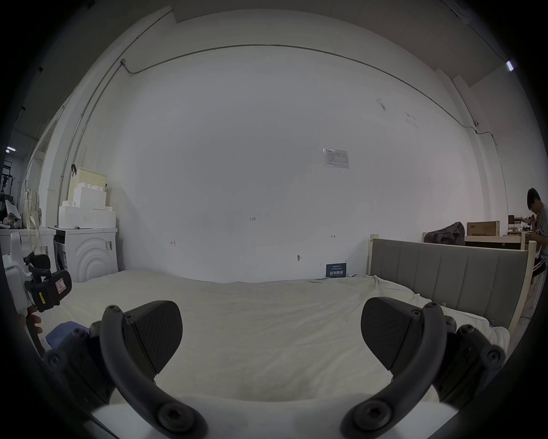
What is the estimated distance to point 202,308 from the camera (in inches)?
25.53

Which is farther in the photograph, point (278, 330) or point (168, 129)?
point (168, 129)

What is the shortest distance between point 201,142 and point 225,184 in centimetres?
44.3

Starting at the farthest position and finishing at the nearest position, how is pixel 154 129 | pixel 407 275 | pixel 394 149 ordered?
pixel 394 149, pixel 154 129, pixel 407 275

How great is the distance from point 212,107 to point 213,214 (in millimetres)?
976

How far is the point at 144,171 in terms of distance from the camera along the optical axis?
3.646 feet

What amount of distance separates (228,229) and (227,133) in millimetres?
768

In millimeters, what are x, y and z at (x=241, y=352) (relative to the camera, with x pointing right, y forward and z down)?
(-100, 389, 412)

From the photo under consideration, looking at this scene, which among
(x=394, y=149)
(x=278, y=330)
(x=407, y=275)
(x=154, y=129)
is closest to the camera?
(x=278, y=330)

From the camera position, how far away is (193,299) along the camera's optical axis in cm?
73.2

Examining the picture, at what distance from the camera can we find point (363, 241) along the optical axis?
3.949 feet

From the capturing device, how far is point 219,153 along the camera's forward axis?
115.4 centimetres

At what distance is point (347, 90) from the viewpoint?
125.8 centimetres

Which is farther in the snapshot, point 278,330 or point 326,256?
point 326,256

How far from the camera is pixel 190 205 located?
3.707 ft

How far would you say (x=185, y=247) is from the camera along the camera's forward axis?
1117 mm

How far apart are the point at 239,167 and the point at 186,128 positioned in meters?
0.640

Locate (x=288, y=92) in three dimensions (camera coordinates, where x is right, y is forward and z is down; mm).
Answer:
(137, 1212, -1190)

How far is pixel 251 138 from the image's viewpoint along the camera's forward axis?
3.855ft

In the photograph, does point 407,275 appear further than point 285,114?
No

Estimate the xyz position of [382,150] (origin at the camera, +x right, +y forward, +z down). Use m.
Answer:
(1.044, 1.250, -0.667)

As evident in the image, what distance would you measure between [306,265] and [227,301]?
644 millimetres

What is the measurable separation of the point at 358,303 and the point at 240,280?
81.2cm
